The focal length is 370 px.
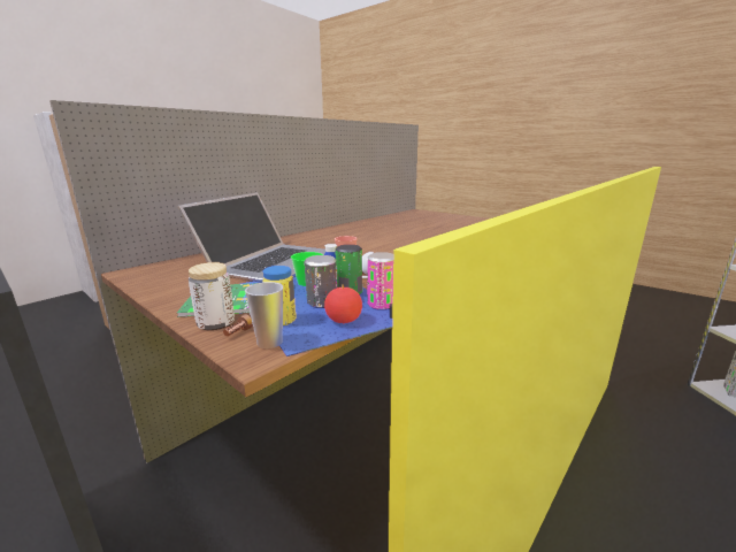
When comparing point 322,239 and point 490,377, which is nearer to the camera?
point 490,377

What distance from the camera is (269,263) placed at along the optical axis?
114.6 cm

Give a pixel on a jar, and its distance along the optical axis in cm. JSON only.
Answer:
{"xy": [211, 296], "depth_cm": 73.3}

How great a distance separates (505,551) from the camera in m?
0.797

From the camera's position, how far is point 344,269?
35.13 inches

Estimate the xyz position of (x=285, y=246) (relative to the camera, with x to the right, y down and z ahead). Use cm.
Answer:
(-30.2, -10.8, 134.9)

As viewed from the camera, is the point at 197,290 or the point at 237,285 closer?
the point at 197,290

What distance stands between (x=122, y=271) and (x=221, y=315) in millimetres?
595

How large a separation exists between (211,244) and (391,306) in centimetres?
63.1

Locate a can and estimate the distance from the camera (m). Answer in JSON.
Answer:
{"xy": [320, 278], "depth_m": 0.830}

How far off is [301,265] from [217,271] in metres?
0.264

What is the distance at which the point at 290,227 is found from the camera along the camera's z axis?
1594 millimetres

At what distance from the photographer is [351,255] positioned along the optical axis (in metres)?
0.880

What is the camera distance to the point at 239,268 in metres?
1.104

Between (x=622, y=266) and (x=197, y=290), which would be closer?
(x=197, y=290)

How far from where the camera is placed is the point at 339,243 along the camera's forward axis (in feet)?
3.437

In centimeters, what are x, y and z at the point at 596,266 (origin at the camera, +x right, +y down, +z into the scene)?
(53.5, -2.3, 86.0)

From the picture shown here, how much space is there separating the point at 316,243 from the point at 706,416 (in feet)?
5.903

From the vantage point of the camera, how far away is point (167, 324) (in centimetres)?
79.0
